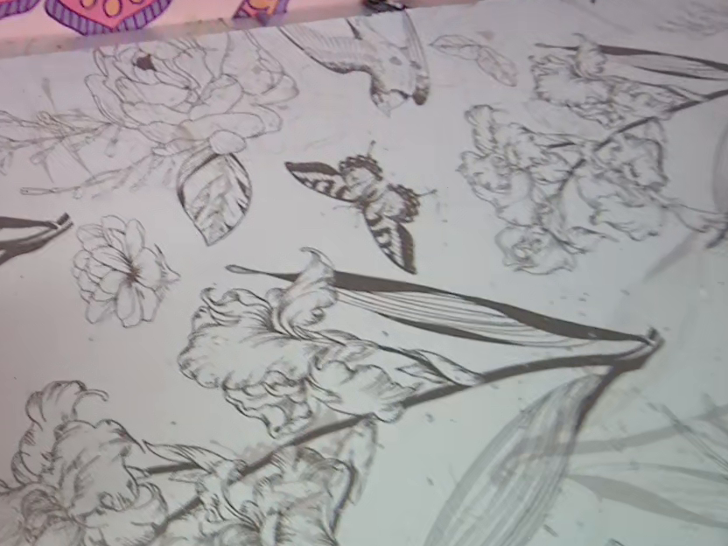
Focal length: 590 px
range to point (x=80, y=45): 37.2 cm
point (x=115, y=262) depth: 29.5 cm
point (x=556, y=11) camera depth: 57.8 cm
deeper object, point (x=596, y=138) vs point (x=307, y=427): Point (x=596, y=138)
